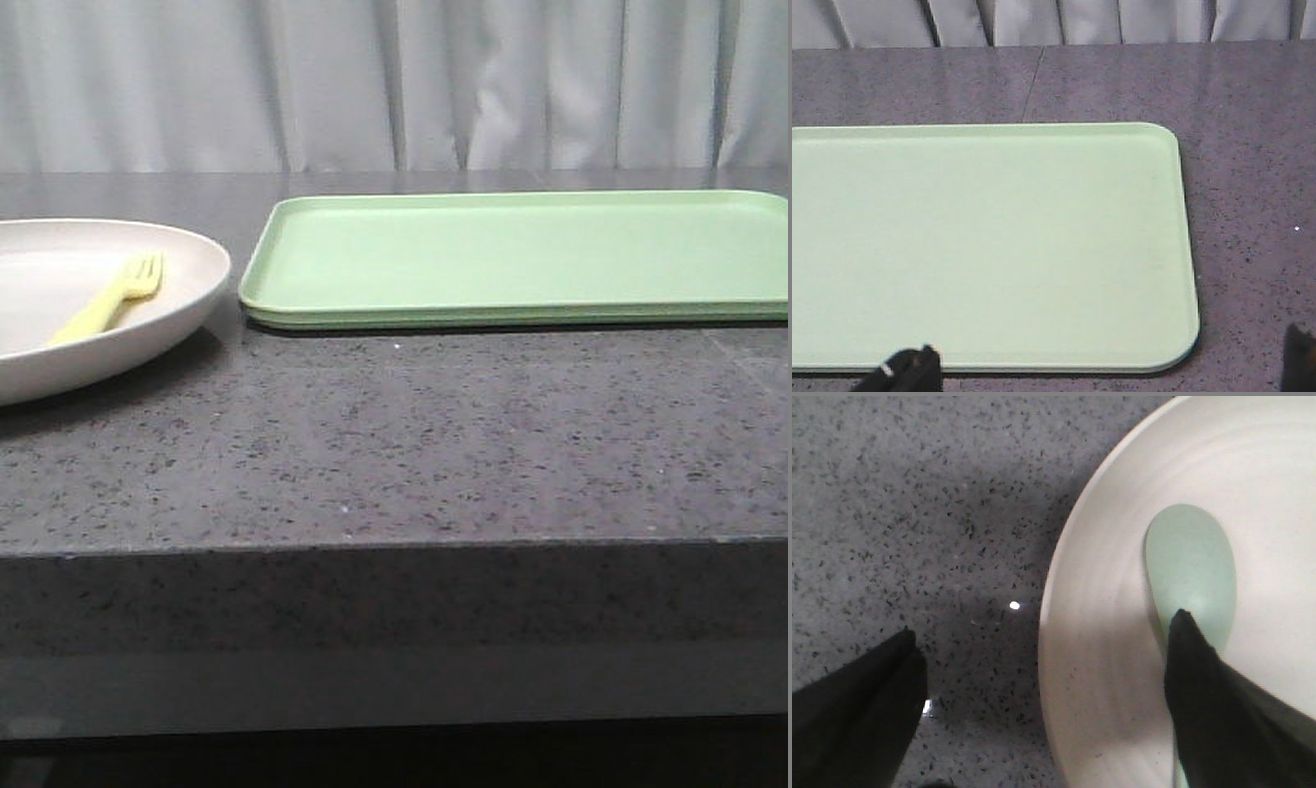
**For the tray located at <946, 243>, what's the left/right correction for the gripper? (Unit: meters) Format: JSON Use signs: + is right.**
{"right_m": -0.112}

**How much farther forward along the gripper's pointing direction is the tray located at <946, 243> than the fingertips? (Unit: meters) Format: JSON**
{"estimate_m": 0.302}

